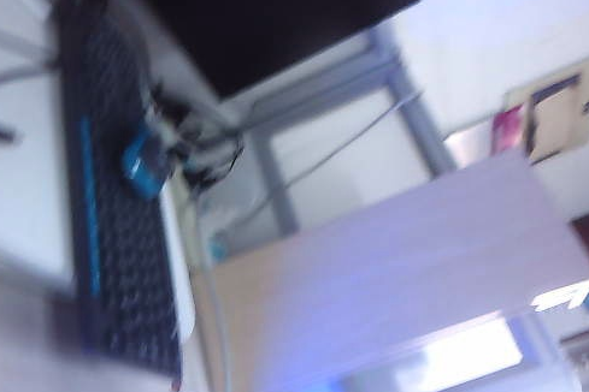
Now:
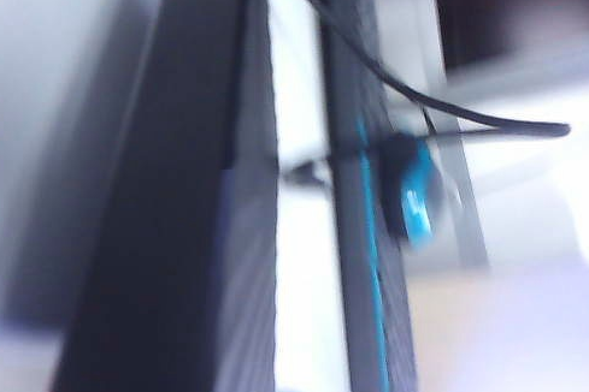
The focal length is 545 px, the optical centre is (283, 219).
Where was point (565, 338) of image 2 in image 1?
[336, 264]
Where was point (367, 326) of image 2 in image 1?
[80, 225]
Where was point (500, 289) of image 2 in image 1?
[289, 241]
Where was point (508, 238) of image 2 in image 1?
[315, 211]
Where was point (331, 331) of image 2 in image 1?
[48, 227]
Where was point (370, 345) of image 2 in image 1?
[81, 235]
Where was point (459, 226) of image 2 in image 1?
[278, 210]
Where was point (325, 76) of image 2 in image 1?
[56, 87]
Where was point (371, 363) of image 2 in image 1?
[82, 245]
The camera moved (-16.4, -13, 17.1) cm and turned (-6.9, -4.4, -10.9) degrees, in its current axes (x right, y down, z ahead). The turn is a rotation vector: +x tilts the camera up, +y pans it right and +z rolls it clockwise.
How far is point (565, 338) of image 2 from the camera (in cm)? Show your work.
In image 1: (336, 264)
Lens distortion: small
Corrected for the turn = (336, 264) rotated by (6.9, 4.4, 10.9) degrees = (375, 212)
Disparity in x = 375 - 565 = -190 px
Pixels from centre = 375 - 283 = 92 px
Depth = (focal length * move right - pixels from centre * move ahead) / disparity = (545 * (-16.4) - 92 * 17.1) / (-190) = (-8938 - 1573.2) / (-190) = -10511.2 / (-190) = 55.3 cm
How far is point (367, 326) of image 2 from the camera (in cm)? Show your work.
In image 1: (80, 225)
Lens distortion: small
Corrected for the turn = (80, 225) rotated by (6.9, 4.4, 10.9) degrees = (133, 126)
Disparity in x = 133 - 367 = -234 px
Pixels from centre = 133 - 283 = -150 px
Depth = (focal length * move right - pixels from centre * move ahead) / disparity = (545 * (-16.4) - (-150) * 17.1) / (-234) = (-8938 - (-2565)) / (-234) = -6373 / (-234) = 27.2 cm
